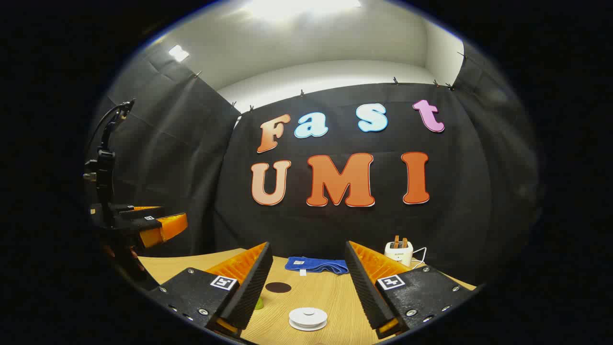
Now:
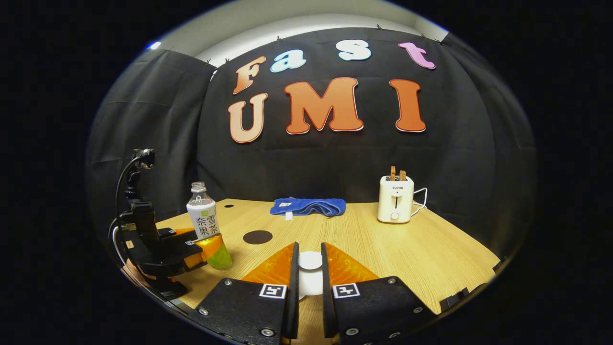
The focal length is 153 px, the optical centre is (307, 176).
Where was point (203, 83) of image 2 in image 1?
[227, 128]
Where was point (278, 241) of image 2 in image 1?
[297, 292]
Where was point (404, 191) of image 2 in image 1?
[404, 256]
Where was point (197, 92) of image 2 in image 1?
[221, 139]
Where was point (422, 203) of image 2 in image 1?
[421, 259]
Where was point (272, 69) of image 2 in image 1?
[296, 133]
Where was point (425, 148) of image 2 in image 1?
[427, 216]
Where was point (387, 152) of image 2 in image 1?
[393, 221]
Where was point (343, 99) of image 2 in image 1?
[359, 176]
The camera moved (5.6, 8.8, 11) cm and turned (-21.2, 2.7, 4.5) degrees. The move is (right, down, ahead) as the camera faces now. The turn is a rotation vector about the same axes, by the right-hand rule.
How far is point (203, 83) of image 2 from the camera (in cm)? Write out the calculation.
Same point in image 1: (227, 128)
Lens distortion: too large to triangulate
Estimated depth: about 87.4 cm
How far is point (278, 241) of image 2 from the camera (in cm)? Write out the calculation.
Same point in image 1: (297, 292)
Lens distortion: too large to triangulate
Estimated depth: about 38.0 cm
